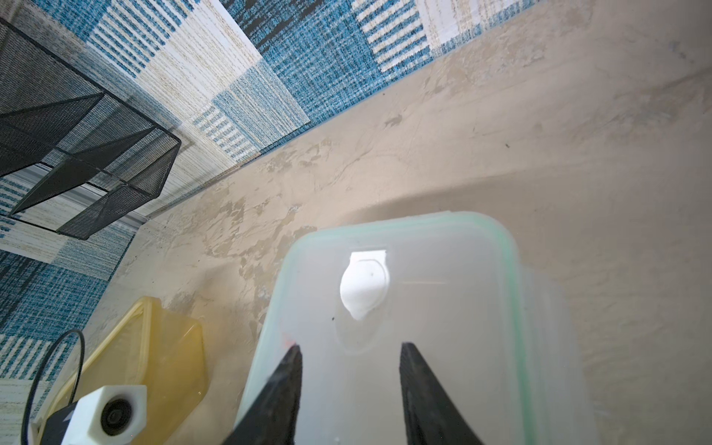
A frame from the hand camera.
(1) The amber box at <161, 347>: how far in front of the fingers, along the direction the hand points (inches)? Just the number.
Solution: 4.0
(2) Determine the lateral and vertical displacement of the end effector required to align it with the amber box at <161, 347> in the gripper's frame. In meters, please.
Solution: left 0.188; down 0.125
